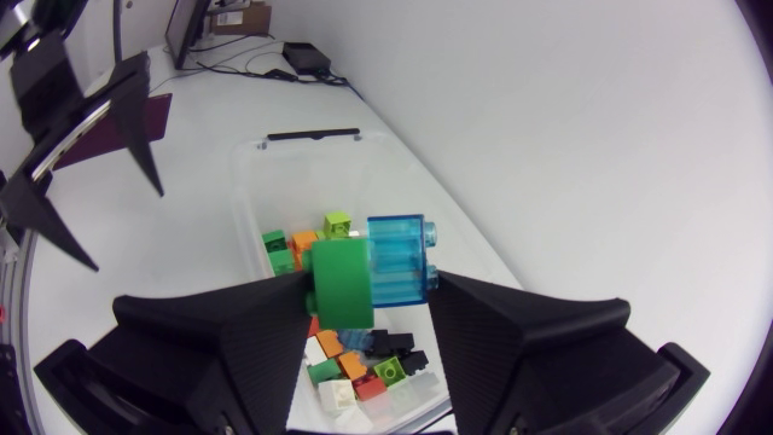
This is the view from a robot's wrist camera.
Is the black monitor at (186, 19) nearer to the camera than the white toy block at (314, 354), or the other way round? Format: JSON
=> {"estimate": "white toy block"}
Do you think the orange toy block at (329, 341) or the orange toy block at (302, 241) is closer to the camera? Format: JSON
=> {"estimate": "orange toy block at (329, 341)"}
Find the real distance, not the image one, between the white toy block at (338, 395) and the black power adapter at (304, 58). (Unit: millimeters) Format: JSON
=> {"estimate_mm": 922}
